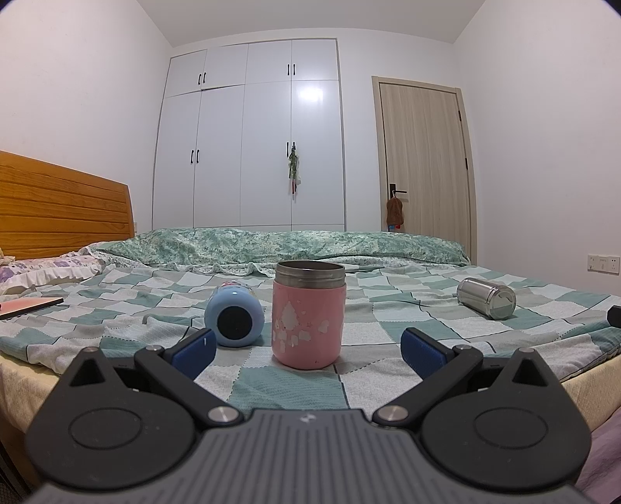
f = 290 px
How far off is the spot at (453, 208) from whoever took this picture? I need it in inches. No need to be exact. It's roughly 92 in from the lens.
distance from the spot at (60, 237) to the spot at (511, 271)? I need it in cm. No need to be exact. Somewhere around 303 cm.
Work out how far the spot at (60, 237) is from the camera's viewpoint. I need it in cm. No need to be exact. I'd estimate 115 cm.
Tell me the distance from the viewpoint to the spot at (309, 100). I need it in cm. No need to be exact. It's roughly 231 cm from the lens.
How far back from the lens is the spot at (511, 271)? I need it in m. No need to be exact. Approximately 1.88 m.
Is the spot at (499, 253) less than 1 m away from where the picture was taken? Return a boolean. False
